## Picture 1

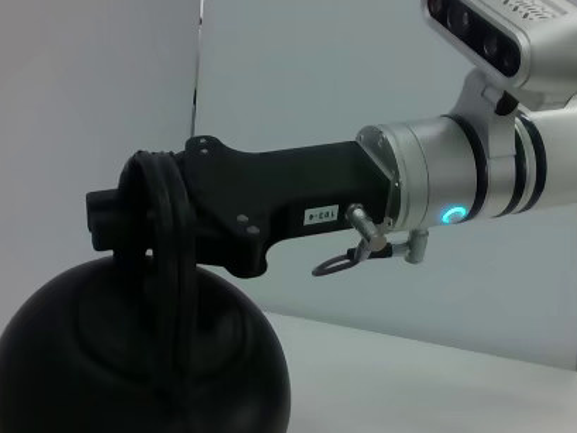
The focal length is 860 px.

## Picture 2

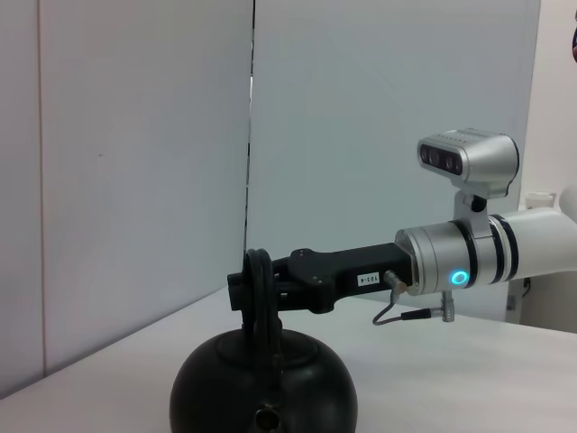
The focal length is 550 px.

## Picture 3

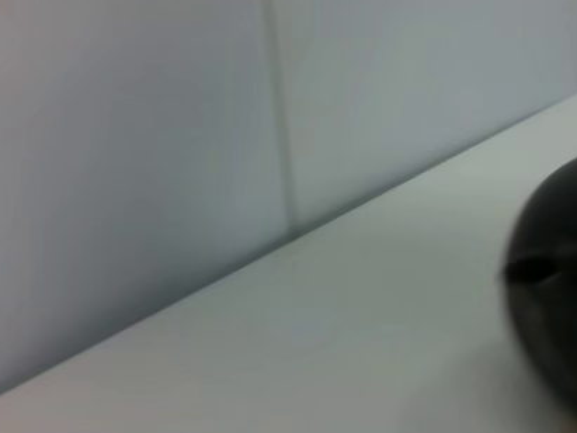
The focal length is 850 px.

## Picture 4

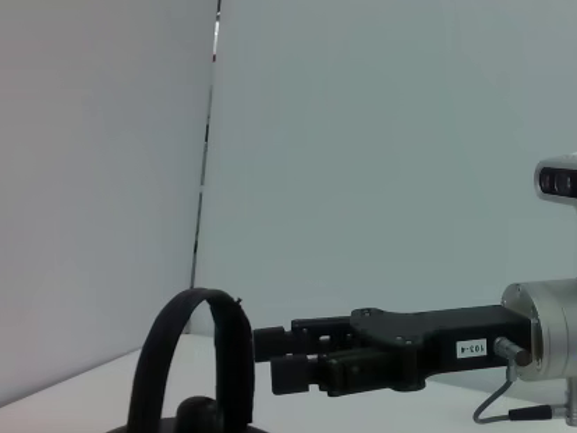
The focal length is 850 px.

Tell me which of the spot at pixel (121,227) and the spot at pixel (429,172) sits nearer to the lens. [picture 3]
spot at pixel (121,227)
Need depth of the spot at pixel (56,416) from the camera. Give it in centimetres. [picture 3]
36.0
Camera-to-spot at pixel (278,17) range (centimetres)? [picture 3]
48.1
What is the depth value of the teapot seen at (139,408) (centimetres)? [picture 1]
32.6
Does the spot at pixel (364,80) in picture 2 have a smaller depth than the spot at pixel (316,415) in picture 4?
no
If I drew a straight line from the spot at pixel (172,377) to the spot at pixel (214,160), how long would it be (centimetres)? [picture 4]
24.3
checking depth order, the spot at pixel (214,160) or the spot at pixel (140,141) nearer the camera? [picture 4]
spot at pixel (140,141)
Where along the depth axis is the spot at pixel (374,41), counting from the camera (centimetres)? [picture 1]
82.0
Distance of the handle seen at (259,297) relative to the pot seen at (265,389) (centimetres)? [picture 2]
5.7
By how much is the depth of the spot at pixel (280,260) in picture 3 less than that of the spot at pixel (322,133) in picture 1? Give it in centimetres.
36.1
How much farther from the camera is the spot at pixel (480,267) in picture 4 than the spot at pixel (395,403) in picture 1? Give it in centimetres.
14.4
